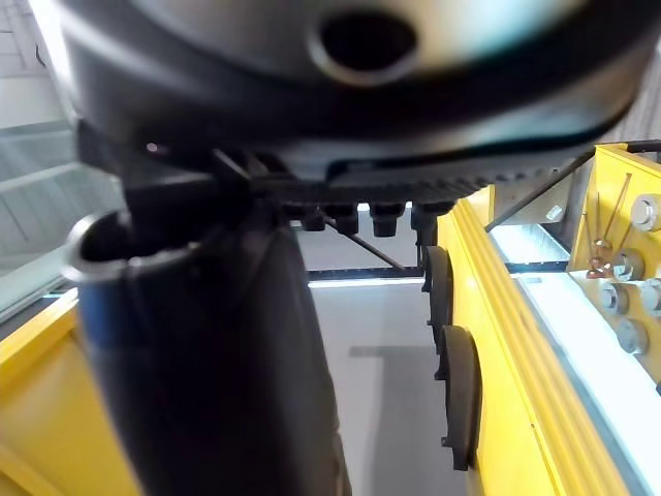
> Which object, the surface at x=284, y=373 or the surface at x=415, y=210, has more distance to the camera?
surface at x=415, y=210
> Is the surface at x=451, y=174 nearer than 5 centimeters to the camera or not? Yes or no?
no
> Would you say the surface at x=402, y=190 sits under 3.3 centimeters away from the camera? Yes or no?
no
